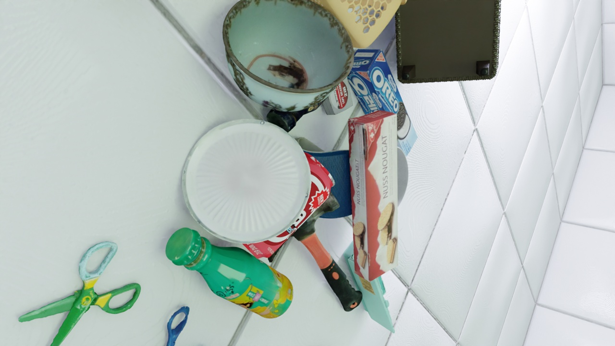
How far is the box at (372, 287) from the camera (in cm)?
87.4
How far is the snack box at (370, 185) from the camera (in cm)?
70.4
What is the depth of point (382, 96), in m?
0.783
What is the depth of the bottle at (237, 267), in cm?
58.5
